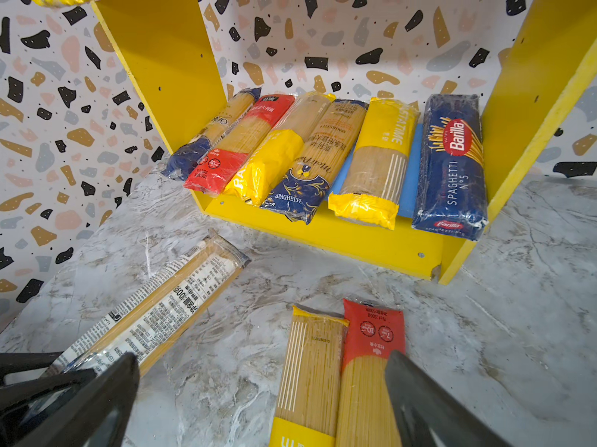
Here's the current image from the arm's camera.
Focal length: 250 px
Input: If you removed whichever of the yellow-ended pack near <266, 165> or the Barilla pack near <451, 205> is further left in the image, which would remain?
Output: the Barilla pack
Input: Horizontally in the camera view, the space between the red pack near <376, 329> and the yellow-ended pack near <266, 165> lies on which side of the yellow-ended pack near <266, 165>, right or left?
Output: right
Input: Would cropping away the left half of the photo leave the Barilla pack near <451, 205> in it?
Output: yes
